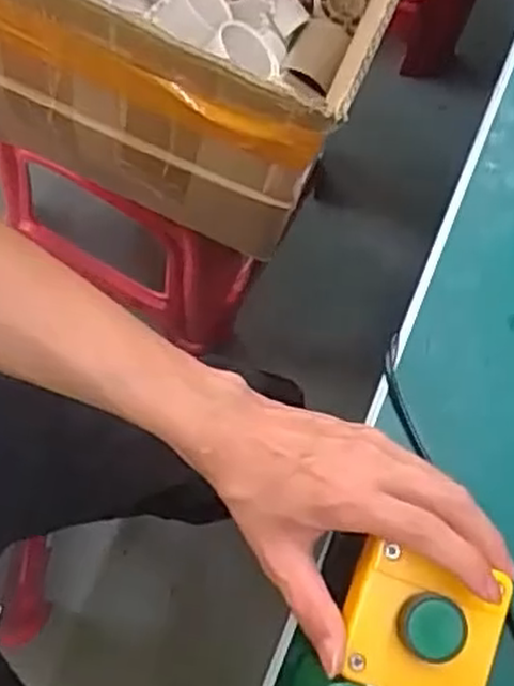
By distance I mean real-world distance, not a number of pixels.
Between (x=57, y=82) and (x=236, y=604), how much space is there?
2.443 ft

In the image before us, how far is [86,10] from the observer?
1.518 ft

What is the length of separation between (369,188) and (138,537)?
0.608 meters

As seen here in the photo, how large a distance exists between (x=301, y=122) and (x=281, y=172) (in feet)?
0.216

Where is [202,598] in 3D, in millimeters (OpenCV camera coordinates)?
(-73, 337, 1078)

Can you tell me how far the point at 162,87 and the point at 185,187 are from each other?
12.2cm

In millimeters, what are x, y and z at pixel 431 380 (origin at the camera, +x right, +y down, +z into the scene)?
(95, 20, 448)

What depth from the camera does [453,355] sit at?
0.451m

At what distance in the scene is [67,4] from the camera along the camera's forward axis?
465 mm

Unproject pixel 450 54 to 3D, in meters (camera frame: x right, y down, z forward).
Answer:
(0.291, -0.436, 1.240)

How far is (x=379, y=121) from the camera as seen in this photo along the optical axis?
3.958 feet

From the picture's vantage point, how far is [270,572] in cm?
39.1

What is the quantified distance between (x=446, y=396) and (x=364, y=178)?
0.830m

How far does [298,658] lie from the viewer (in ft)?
1.371

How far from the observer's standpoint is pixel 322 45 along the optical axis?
71.0cm

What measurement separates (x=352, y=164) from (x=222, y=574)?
0.614 m

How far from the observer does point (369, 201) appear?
1.241 metres

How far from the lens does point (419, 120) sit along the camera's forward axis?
1228 millimetres
